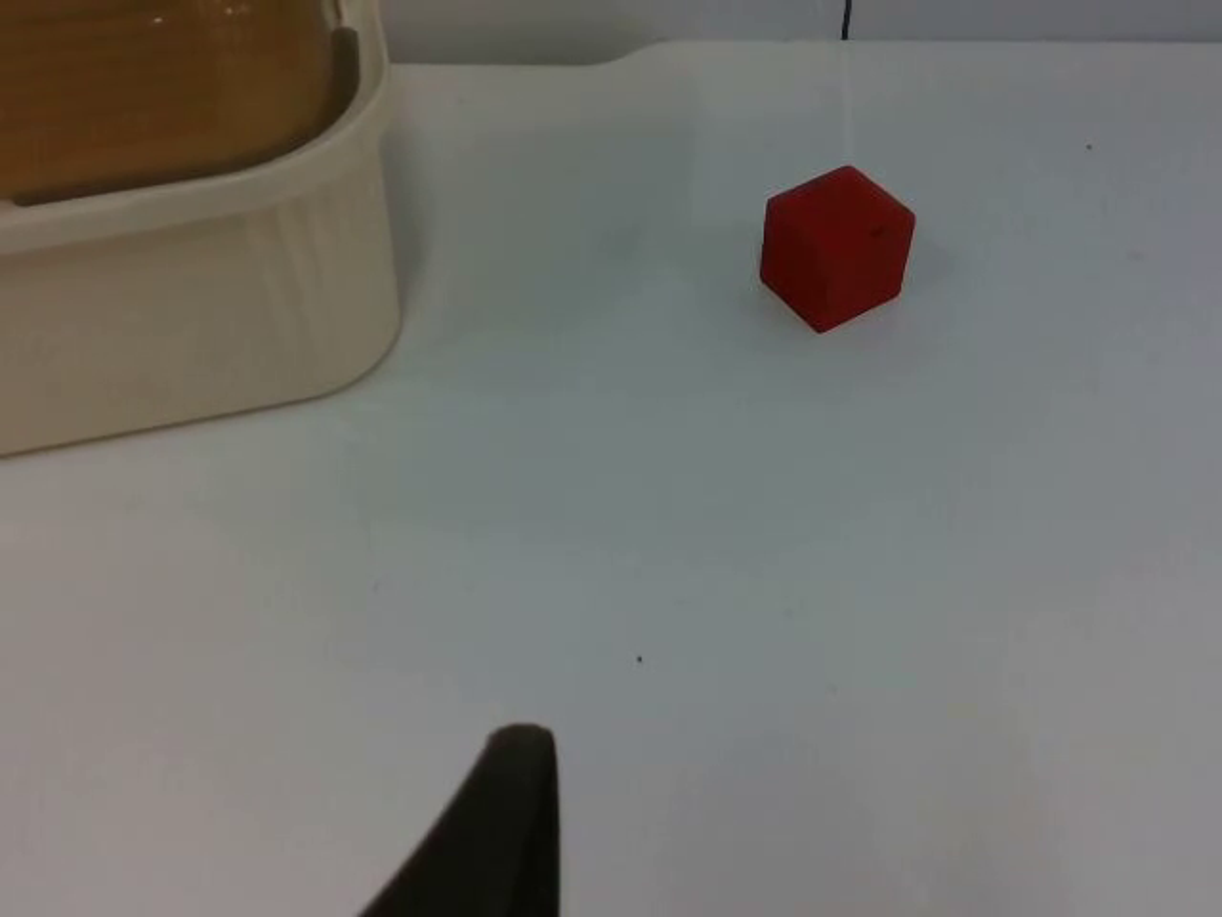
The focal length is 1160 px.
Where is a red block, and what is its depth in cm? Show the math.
Pixel: (837, 234)
Endpoints: (763, 281), (909, 211)
Size in pixels = sqrt((909 - 763)^2 + (281 - 211)^2) = 162 px
Physical size ≈ 7.9 cm
Depth = focal length * physical size / size in pixels = 1160 * 7.9 / 162 = 56.6 cm
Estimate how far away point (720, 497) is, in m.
0.503
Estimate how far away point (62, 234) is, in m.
0.428
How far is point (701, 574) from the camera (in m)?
0.476
